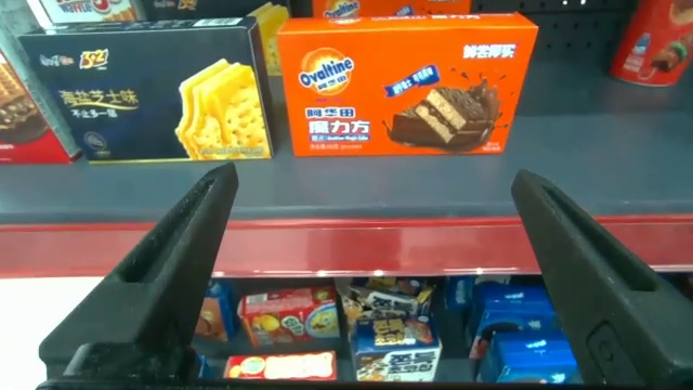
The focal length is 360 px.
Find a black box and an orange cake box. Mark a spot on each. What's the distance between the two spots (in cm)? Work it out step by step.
Black box: pixel (143, 117), depth ≈ 27.6 cm
Orange cake box: pixel (403, 82), depth ≈ 25.9 cm
Offset in the image plane ≈ 20.2 cm
Depth offset = 27.6 − 25.9 = 1.7 cm
Straight-line distance = √(offset in the image plane² + depth offset²) = √(20.2² + 1.7²) = 20.3 cm
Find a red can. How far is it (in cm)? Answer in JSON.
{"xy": [655, 50], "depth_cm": 37.3}
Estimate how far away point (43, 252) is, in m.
0.259
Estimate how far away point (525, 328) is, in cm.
50.9
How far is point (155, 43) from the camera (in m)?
0.241
